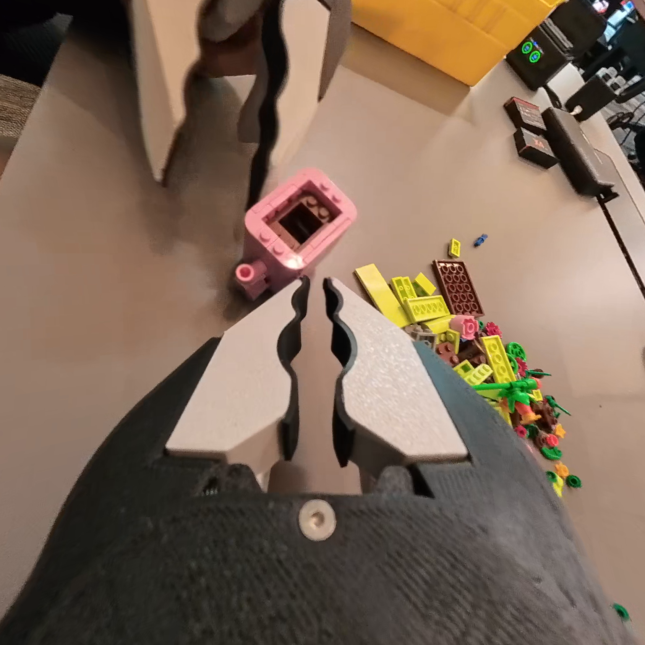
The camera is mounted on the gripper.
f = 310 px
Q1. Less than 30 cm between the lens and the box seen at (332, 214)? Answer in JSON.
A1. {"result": true}

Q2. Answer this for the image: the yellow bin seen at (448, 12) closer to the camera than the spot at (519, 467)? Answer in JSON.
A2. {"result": false}

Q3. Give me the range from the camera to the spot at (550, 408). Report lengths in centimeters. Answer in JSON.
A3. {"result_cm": 21.7}

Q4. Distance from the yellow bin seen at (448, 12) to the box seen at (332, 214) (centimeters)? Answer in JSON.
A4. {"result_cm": 32.9}

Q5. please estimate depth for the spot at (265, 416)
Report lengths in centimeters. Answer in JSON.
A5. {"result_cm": 7.2}

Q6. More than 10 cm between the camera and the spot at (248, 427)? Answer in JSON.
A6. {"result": false}

